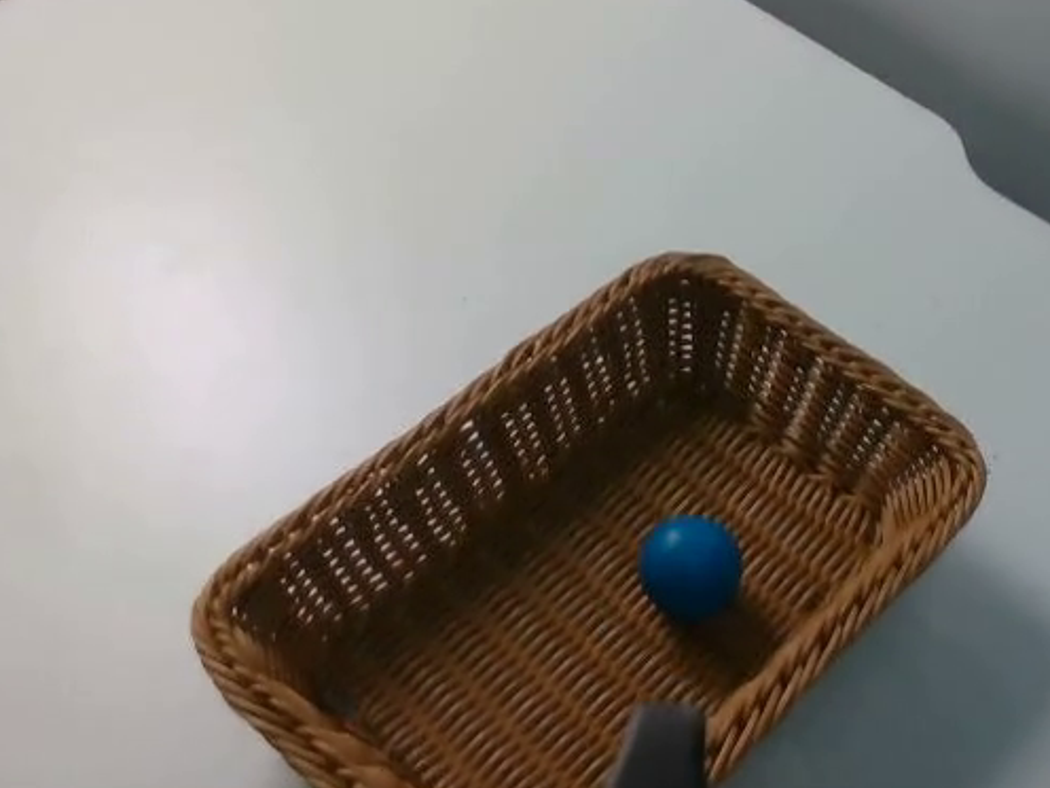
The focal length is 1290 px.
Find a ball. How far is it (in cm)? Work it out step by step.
Position in the image: (693, 566)
Edge pixels: (691, 515), (691, 623)
Apparent size = 623 - 515 = 108 px
Actual size ≈ 4.5 cm
Depth = focal length · actual size / apparent size = 1290 · 4.5 / 108 = 53.8 cm
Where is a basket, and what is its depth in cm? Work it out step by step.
Position in the image: (593, 583)
Edge pixels: (315, 786), (886, 366)
Apparent size = √((886 - 315)² + (786 - 366)²) = 709 px
Actual size ≈ 29.8 cm
Depth = focal length · actual size / apparent size = 1290 · 29.8 / 709 = 54.2 cm
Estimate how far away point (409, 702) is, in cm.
53.2
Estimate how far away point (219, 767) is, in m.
0.521
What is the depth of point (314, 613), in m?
0.534
